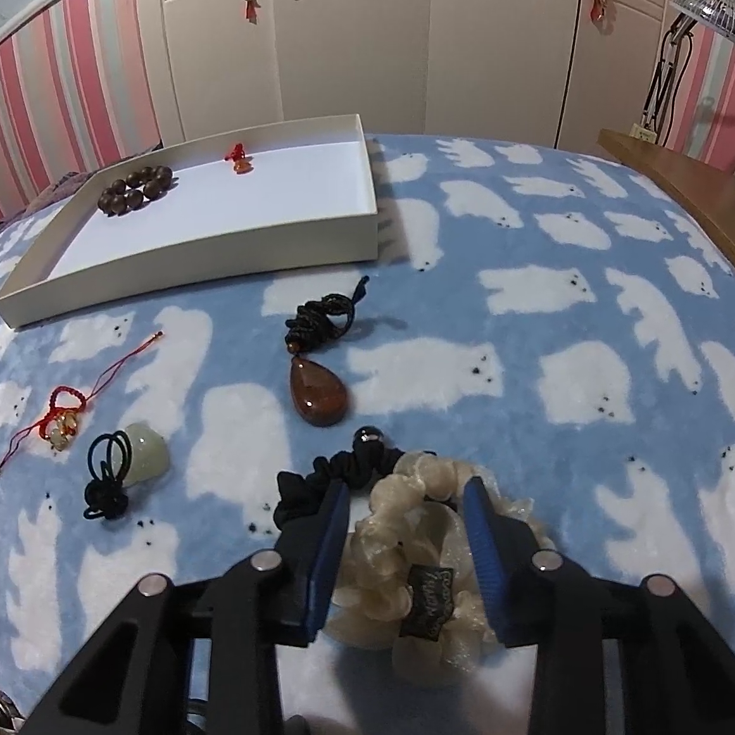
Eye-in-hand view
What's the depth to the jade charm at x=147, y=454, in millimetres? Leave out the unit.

154

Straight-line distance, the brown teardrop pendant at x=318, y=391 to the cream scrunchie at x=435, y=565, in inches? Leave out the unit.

3.6

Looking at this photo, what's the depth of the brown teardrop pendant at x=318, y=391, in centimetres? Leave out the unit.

17.1

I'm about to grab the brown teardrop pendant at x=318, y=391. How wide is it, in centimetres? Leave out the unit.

2.6

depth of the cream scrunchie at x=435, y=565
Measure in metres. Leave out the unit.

0.116

